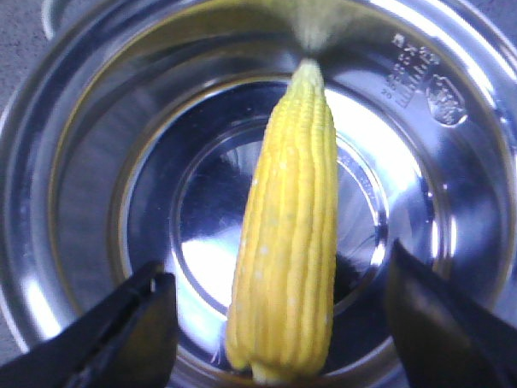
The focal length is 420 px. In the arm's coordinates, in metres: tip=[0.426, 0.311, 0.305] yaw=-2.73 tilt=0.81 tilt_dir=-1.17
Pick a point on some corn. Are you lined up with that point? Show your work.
Corn: at (279, 311)
Where the gripper would land if it went straight down: (279, 315)
Error right in the picture ~ 0.000 m
Error up in the picture ~ 0.002 m
Picture right, in the arm's axes = (cos(yaw), sin(yaw)) = (cos(-2.73), sin(-2.73)) = (-0.916, -0.400)
Picture up, in the arm's axes = (-sin(yaw), cos(yaw)) = (0.400, -0.916)
Move = error right * picture right + error up * picture up = 0.000 * (-0.916, -0.400) + 0.002 * (0.400, -0.916) = (0.001, -0.002) m
New position = tip + move = (0.426, 0.311) + (0.001, -0.002) = (0.427, 0.309) m
Length of the move = sqrt(0.001**2 + (-0.002)**2) = 0.002 m
Lined up (within 0.02 m)? 0.002 < 0.02, so yes
